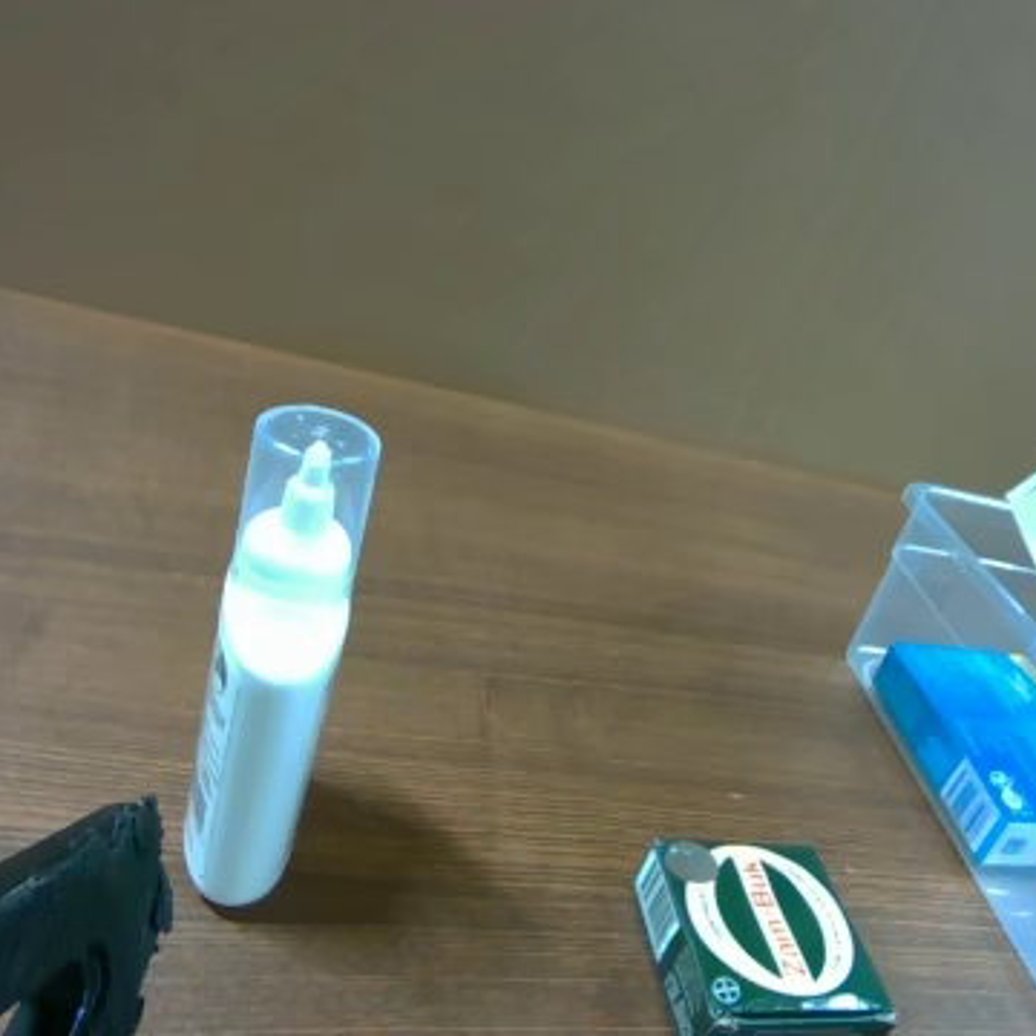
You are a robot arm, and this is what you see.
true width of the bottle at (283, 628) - 3cm
